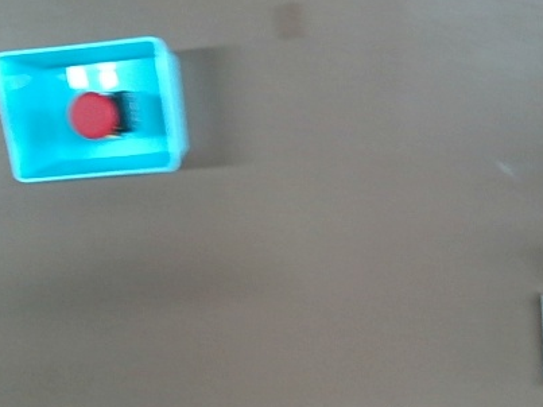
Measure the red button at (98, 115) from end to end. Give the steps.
Real size ≈ 3.9 cm
Endpoints: (70, 115), (119, 115)
Size in pixels = 119 - 70 = 49 px
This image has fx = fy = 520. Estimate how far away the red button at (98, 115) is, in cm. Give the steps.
Depth = focal length × real size / size in pixels = 520 × 3.9 / 49 = 41.4 cm
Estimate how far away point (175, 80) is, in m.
0.484
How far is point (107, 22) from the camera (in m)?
0.484
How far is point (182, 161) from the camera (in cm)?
51.2
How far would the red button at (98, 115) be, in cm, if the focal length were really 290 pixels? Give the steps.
Depth = focal length × real size / size in pixels = 290 × 3.9 / 49 = 23.1 cm
